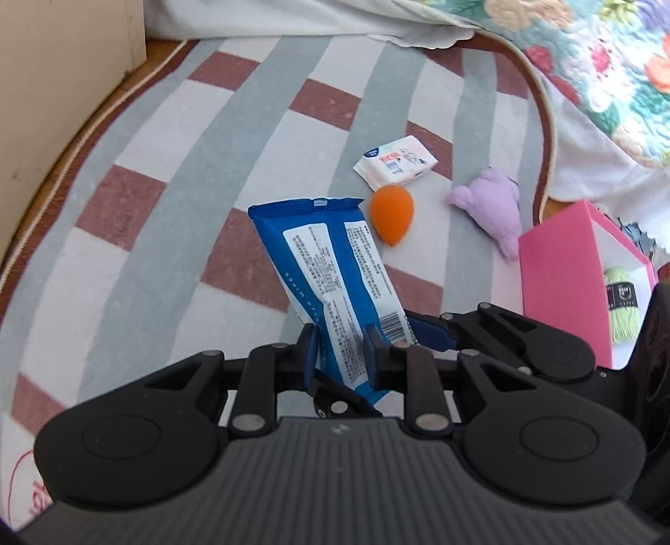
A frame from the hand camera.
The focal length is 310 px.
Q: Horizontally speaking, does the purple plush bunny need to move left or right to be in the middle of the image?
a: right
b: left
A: b
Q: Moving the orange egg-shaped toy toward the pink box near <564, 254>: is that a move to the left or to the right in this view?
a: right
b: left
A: a
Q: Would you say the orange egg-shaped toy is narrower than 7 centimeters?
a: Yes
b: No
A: a
